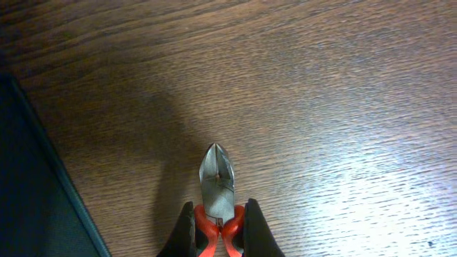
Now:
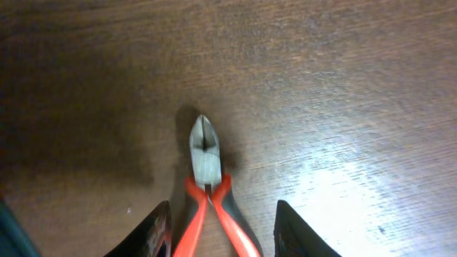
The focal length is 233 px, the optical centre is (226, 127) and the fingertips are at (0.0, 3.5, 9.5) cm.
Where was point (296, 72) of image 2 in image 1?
[334, 88]
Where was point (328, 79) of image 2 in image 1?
[366, 93]
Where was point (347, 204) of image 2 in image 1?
[389, 214]
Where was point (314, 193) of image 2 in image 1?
[355, 202]
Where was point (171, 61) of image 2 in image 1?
[221, 82]
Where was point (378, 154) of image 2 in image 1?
[420, 165]
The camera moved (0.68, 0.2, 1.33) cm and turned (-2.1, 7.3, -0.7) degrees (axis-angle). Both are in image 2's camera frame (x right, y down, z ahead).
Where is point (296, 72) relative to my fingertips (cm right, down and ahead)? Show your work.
Match in image 1: (334, 88)
Lens distortion: small
With the camera's turn undone = (334, 88) rotated by (2.1, -7.3, 0.7) degrees = (301, 82)
Shift in y = 82 - 72 = 10 px
Pixels from centre = 82 - 127 = -45 px
Depth = (focal length * move down - pixels from centre * move ahead) / shift = (233 * 0.2 - (-45) * 1.33) / 10 = (46.6 - (-59.85)) / 10 = 106.45 / 10 = 10.6 cm
Right of the camera = (x - centre x) * depth / focal length = (296 - 226) * 10.6 / 233 = 3.2 cm
Down from the camera = (y - centre y) * depth / focal length = (72 - 127) * 10.6 / 233 = -2.5 cm
From the fingertips = (right, down, depth) - fingertips = (3.2, -2.5, 10.6) - (0.0, 3.5, 9.5) = (3.2, -6.0, 1.1) cm
Would the fingertips close on that exact spot? no
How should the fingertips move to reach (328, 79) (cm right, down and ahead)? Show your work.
Match in image 1: (366, 93)
Lens distortion: small
With the camera's turn undone = (366, 93) rotated by (2.1, -7.3, 0.7) degrees = (329, 88)
Shift in y = 88 - 79 = 9 px, too small to triangulate
Estimated depth ~ 10.6 cm
Right of the camera = (x - centre x) * depth / focal length = (328 - 226) * 10.6 / 233 = 4.6 cm
Down from the camera = (y - centre y) * depth / focal length = (79 - 127) * 10.6 / 233 = -2.2 cm
From the fingertips = (right, down, depth) - fingertips = (4.6, -2.2, 10.6) - (0.0, 3.5, 9.5) = (4.6, -5.7, 1.1) cm
Would the fingertips close on that exact spot? no
